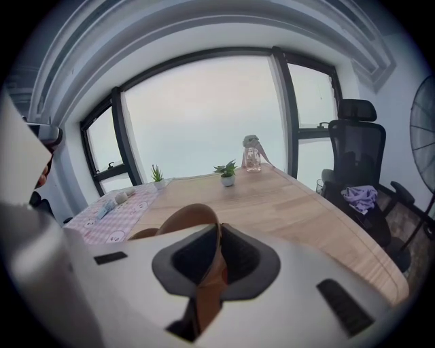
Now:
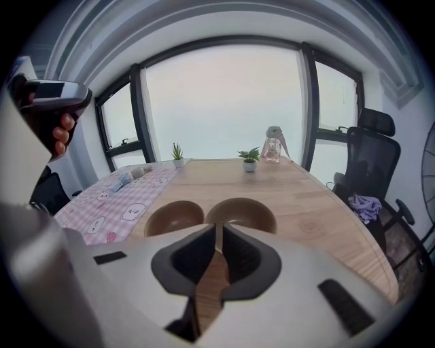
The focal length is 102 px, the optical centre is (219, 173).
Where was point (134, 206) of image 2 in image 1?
[115, 233]
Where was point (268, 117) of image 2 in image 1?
[247, 126]
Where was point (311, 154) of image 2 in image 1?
[296, 156]
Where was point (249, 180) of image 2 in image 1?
[229, 195]
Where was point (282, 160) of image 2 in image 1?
[264, 167]
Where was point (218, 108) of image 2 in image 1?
[197, 124]
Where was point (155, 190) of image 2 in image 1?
[135, 216]
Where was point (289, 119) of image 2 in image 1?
[269, 125]
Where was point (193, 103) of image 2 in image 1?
[172, 122]
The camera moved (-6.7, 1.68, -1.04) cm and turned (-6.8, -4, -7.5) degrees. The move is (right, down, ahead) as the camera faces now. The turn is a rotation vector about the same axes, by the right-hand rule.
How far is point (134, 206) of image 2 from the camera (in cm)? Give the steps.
In image 1: (115, 233)
Lens distortion: too large to triangulate
Depth ≈ 27.9 cm
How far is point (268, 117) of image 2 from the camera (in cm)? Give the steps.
In image 1: (247, 126)
Lens distortion: too large to triangulate
Depth ≈ 78.5 cm
